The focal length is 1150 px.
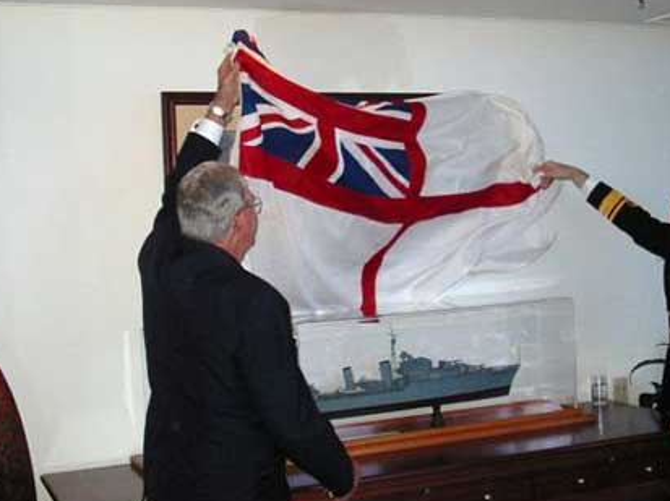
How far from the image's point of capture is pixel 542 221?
369cm

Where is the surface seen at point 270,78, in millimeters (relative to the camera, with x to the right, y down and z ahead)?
(-177, -469, 3158)

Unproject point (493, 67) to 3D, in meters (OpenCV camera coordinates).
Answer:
(0.54, -0.62, 3.90)

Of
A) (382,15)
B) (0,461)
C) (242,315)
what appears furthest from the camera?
(382,15)

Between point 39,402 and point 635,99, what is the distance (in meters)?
2.34

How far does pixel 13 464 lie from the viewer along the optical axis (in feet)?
10.5

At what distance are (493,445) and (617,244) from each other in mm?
1094

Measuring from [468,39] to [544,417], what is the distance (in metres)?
1.28

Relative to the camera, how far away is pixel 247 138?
10.3 feet

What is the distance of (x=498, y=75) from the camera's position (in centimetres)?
391

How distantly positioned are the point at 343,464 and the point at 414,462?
2.34 ft

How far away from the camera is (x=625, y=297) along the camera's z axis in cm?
417

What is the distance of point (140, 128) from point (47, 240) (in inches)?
16.6

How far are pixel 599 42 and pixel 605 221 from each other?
639 mm

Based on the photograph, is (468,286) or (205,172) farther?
(468,286)

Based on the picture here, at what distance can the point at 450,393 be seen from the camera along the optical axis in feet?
11.6

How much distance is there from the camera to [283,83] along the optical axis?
319 centimetres

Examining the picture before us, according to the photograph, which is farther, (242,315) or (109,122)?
(109,122)

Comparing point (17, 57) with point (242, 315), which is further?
point (17, 57)

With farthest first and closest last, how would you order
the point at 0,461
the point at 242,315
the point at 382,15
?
the point at 382,15 → the point at 0,461 → the point at 242,315

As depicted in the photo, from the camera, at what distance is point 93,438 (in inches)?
133

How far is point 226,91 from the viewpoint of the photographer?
2980mm

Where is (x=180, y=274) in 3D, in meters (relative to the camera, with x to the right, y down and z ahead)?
(-0.34, 0.05, 2.53)
